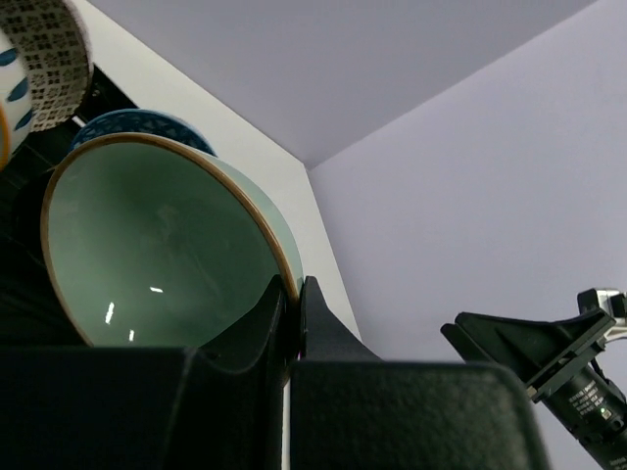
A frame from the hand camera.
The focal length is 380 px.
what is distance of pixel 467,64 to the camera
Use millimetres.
811 mm.

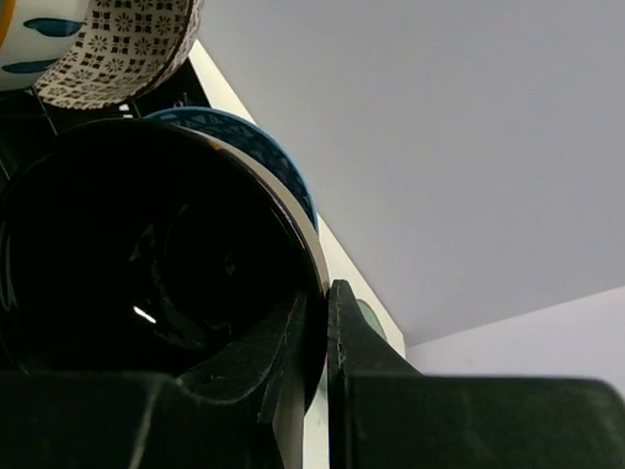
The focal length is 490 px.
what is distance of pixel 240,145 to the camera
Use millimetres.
223 mm.

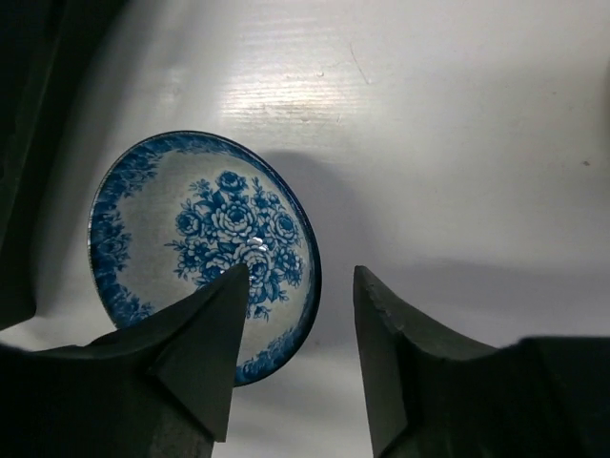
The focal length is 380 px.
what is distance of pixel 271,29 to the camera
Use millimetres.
193 mm.

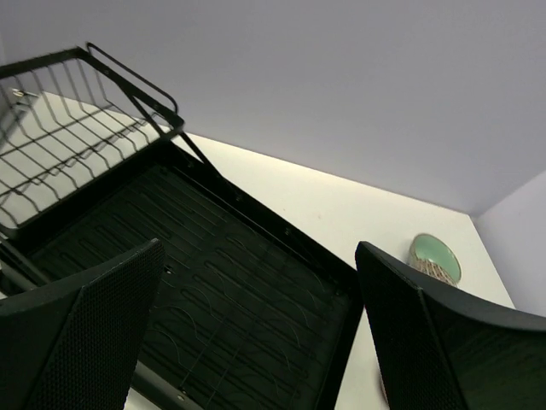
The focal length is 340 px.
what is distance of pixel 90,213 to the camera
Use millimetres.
478 mm.

